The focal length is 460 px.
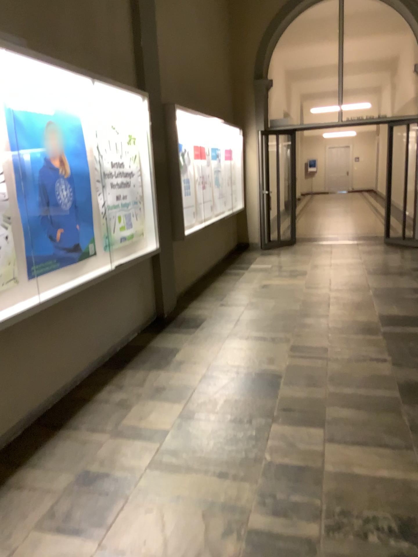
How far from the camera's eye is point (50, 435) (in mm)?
2691

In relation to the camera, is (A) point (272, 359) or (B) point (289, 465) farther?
(A) point (272, 359)

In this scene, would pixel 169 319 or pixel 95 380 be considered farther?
pixel 169 319

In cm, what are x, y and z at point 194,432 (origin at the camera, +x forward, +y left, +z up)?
(265, 8, -92)

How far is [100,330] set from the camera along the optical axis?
3.74 metres

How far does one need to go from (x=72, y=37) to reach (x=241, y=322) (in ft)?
9.17

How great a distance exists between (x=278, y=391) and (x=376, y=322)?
65.7 inches

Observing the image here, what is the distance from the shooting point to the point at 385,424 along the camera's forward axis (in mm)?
2645

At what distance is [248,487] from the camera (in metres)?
2.19

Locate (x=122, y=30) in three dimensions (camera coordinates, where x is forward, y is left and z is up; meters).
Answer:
(4.07, 0.76, 2.14)

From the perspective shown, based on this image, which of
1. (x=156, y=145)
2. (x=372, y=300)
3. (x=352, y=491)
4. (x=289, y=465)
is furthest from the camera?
(x=372, y=300)

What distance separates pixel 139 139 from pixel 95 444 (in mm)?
2769

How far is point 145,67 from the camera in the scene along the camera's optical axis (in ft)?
14.6

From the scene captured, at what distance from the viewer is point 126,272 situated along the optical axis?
163 inches

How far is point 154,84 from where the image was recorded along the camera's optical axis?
15.0 ft

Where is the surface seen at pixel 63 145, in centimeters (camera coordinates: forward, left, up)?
(312, 98, 86)

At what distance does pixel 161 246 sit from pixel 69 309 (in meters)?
1.58

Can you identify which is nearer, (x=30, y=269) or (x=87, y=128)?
(x=30, y=269)

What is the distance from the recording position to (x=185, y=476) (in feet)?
7.49

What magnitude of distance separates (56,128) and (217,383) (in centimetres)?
205

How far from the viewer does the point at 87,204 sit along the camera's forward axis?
11.2ft

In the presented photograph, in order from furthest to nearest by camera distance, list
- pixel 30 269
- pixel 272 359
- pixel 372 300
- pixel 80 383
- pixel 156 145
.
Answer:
pixel 372 300, pixel 156 145, pixel 272 359, pixel 80 383, pixel 30 269

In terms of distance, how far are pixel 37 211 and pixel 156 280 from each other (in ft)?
6.49
